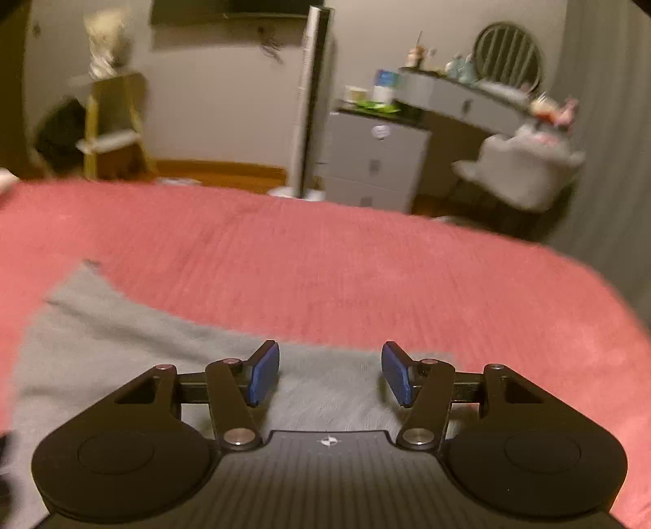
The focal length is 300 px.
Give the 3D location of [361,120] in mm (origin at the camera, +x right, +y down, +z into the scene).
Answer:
(121, -661, 1168)

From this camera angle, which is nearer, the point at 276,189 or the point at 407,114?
the point at 407,114

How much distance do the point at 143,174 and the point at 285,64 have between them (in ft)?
3.71

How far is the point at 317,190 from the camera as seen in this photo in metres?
1.58

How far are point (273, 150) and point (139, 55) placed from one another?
116.0cm

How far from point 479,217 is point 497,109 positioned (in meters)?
0.63

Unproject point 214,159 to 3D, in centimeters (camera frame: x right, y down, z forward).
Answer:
(-74.1, -73.6, 171.5)

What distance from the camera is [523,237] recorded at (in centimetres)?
152.2

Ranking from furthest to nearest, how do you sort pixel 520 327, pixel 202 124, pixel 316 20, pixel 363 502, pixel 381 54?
pixel 202 124 → pixel 381 54 → pixel 316 20 → pixel 520 327 → pixel 363 502

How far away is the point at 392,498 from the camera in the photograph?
42 mm

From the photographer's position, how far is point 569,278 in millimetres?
387

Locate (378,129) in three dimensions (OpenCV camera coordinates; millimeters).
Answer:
(196, -629, 1190)

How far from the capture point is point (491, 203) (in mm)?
1495

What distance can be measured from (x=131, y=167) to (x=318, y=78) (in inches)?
52.02

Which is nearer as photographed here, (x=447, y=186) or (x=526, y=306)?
(x=526, y=306)

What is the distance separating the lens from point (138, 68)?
1.29 meters

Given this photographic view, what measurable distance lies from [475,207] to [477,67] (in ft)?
2.67

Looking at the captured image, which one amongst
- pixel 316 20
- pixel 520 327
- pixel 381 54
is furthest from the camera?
pixel 381 54

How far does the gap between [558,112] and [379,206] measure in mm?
1234

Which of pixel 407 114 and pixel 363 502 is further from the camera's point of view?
pixel 407 114

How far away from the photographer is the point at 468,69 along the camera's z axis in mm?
1200

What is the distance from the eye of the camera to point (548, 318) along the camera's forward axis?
0.31 meters

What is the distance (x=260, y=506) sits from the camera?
39 millimetres
